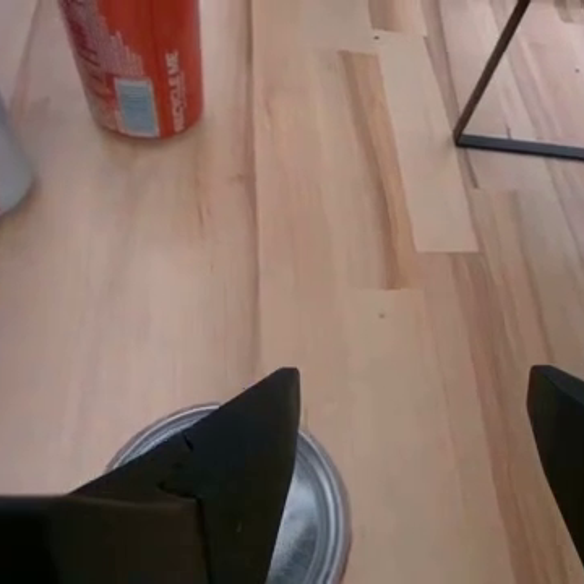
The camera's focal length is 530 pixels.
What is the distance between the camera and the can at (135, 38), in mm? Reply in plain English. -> Around 245 mm.
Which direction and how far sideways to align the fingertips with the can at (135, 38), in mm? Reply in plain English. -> Just about 122 mm to the left.
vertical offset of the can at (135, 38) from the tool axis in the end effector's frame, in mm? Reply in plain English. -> Go 83 mm up.
